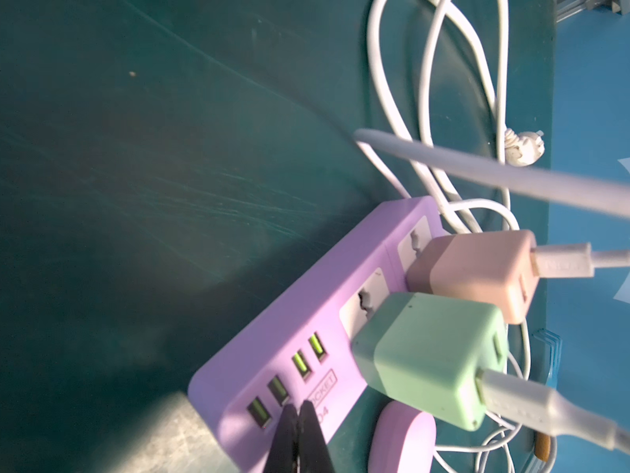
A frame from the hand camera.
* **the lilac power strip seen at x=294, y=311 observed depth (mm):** 112
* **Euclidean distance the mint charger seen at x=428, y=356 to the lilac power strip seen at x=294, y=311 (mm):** 54
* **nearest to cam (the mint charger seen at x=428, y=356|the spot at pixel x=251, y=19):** mint charger seen at x=428, y=356
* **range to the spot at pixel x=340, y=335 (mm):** 112
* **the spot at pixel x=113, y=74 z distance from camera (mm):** 86
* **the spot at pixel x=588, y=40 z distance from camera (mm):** 467
